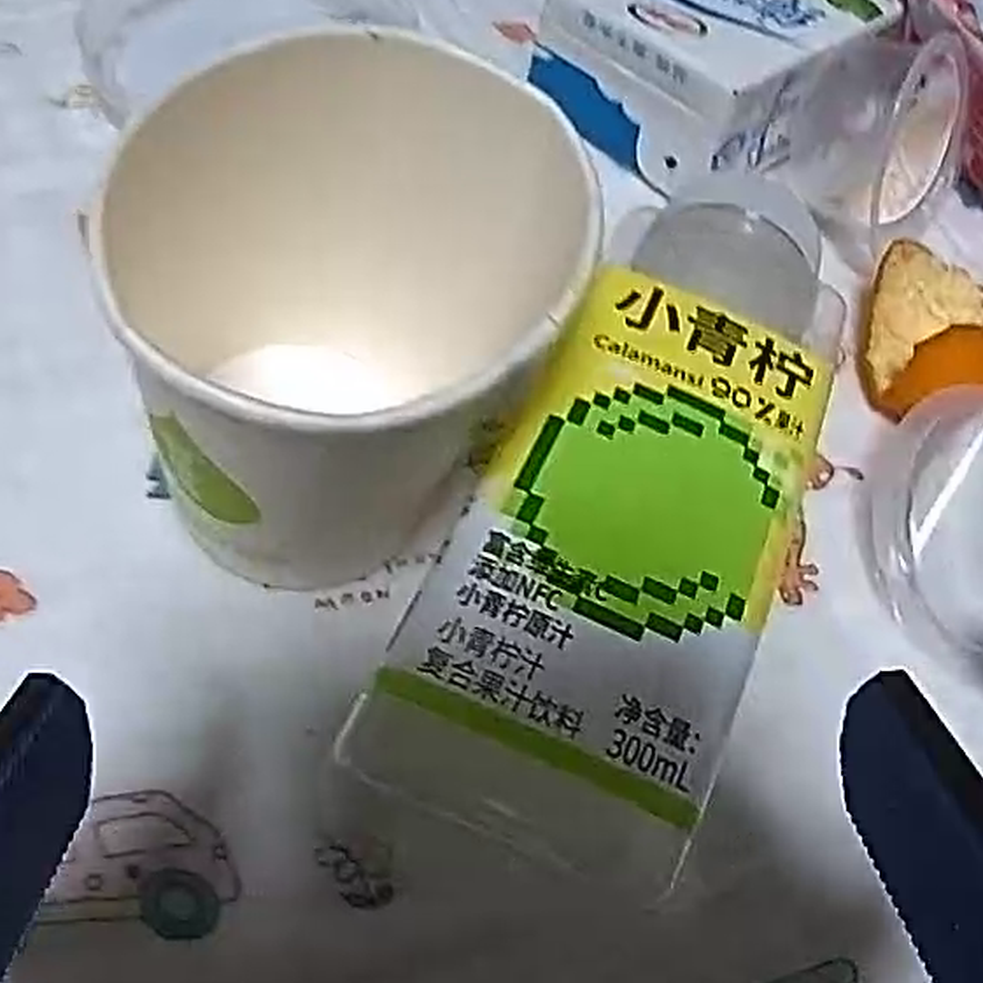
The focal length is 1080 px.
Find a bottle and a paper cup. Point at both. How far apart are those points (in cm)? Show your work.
Bottle: at (621, 558), depth ≈ 16.4 cm
Paper cup: at (340, 295), depth ≈ 20.2 cm
Offset in the image plane ≈ 6.4 cm
Depth offset = 20.2 - 16.4 = 3.8 cm
Distance = √(offset in the image plane² + depth offset²) = √(6.4² + 3.8²) = 7.4 cm
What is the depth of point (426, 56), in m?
0.166
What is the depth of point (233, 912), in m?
0.161
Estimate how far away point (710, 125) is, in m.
0.260
